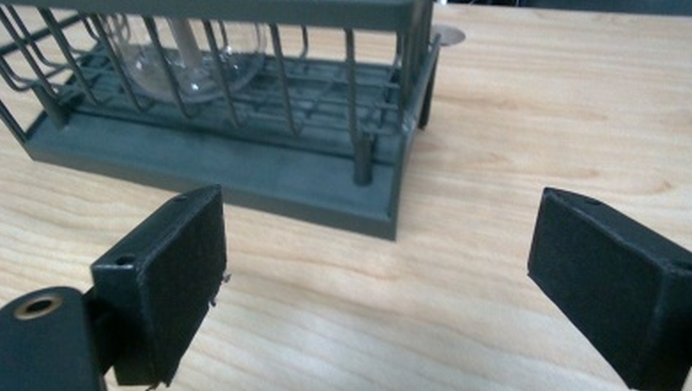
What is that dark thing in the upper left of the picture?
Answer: It is a dark wire rack, like a small dish rack or basket.
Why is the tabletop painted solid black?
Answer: It isn't black; the tabletop has a light wood-grain look.
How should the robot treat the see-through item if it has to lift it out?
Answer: It should grip it gently and lift it straight up clear of the wires, since it may be breakable.
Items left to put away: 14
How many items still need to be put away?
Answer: There are 14 items left to put away.
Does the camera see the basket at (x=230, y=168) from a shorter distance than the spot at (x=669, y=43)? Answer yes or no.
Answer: Yes.
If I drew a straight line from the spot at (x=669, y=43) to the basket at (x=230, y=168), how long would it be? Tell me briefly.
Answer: I get 36.1 centimeters.
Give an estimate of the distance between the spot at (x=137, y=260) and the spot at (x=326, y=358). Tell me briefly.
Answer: 9.8 centimeters
